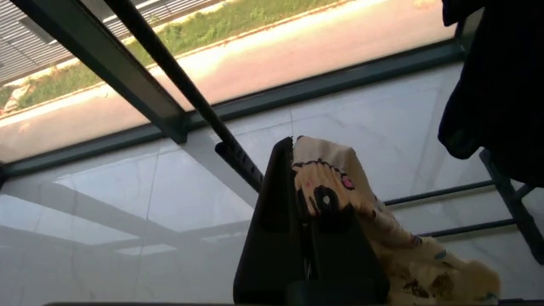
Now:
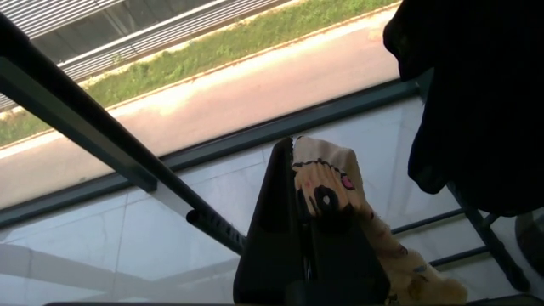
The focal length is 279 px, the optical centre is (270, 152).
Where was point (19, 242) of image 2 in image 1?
[66, 183]
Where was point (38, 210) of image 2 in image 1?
[81, 154]
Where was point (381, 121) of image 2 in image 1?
[417, 87]
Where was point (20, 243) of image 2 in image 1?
[67, 183]
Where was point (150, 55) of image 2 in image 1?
[184, 16]
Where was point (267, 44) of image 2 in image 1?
[303, 8]
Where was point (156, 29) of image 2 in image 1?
out of view
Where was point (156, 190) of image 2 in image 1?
[186, 143]
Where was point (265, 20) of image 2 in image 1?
out of view
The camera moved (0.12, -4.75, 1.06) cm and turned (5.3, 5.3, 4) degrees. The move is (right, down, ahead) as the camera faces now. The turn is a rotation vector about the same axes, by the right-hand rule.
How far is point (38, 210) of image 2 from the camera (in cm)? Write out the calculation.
Match in image 1: (81, 154)
Lens distortion: small
Corrected for the turn = (81, 154) rotated by (-5.3, -5.3, -4) degrees = (41, 196)
Shift in y = 196 - 210 = -14 px
Pixels from centre = 196 - 152 = 44 px
Depth = (focal length · move down - pixels from centre · move ahead) / shift = (279 · (-4.75) - 44 · 1.06) / (-14) = (-1325.25 - 46.64) / (-14) = -1371.89 / (-14) = 98.0 cm
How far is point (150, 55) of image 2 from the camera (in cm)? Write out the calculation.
Match in image 1: (184, 16)
Lens distortion: small
Corrected for the turn = (184, 16) rotated by (-5.3, -5.3, -4) degrees = (150, 50)
Shift in y = 50 - 55 = -5 px, too small to triangulate
Estimated depth ≈ 201.5 cm
